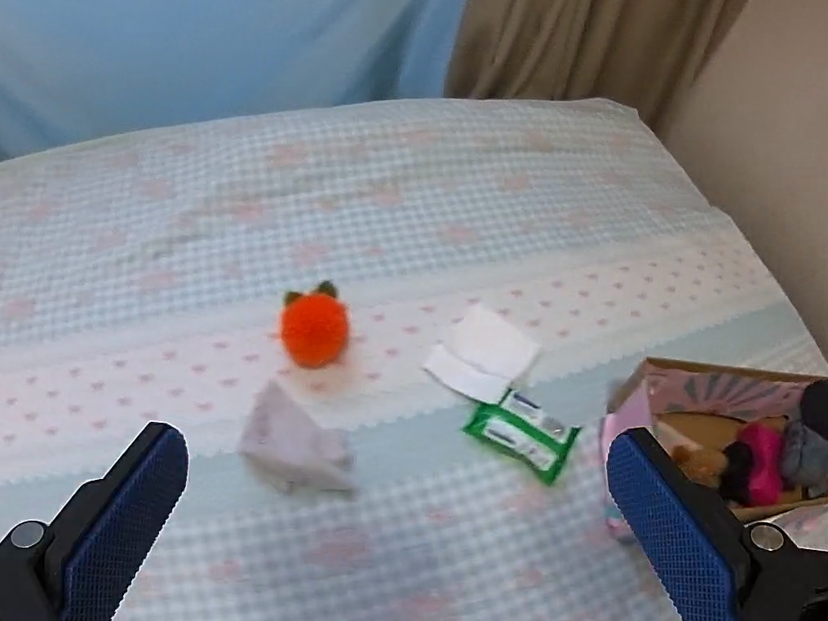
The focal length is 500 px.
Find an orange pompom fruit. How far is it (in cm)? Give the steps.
Location: (315, 322)
Endpoints: (304, 294), (326, 364)
Size in pixels = √((326 - 304)² + (364 - 294)²) = 73 px
Real size ≈ 7.8 cm
Depth = focal length × real size / size in pixels = 500 × 7.8 / 73 = 53.4 cm
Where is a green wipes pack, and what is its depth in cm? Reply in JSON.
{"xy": [519, 429], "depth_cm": 52.6}
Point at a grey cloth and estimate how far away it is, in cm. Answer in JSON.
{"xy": [283, 444], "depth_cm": 48.3}
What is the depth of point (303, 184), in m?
0.719
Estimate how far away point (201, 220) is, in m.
0.661
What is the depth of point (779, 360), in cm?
65.8
